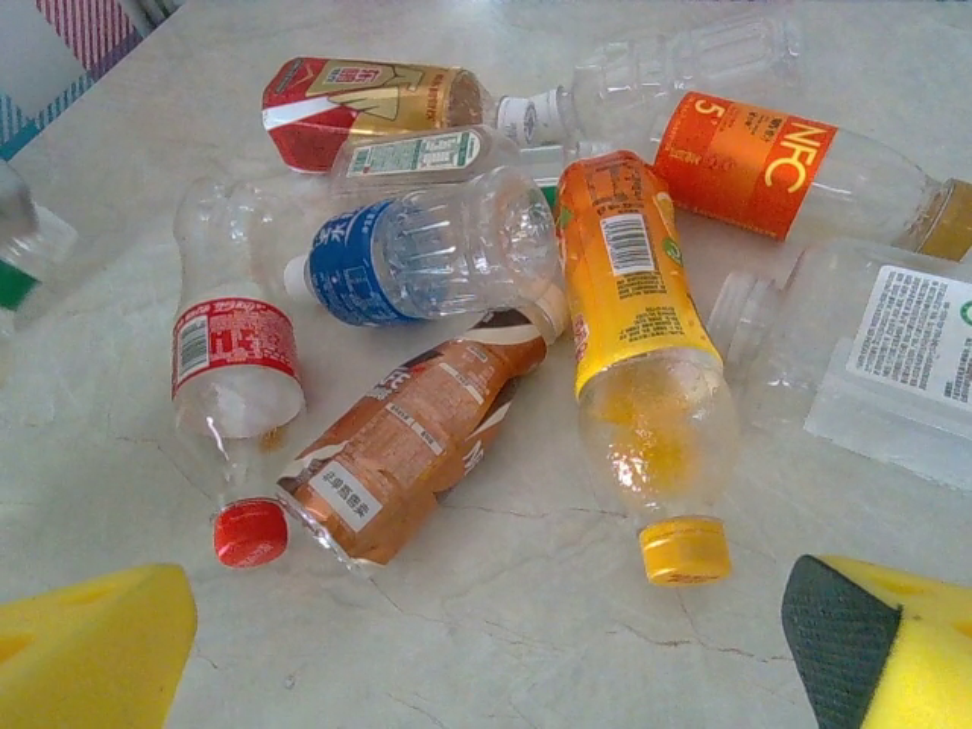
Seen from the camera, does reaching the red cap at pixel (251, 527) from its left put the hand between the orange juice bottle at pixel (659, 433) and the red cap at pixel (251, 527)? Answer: no
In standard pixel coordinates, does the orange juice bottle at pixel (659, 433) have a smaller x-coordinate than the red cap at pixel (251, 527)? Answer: no
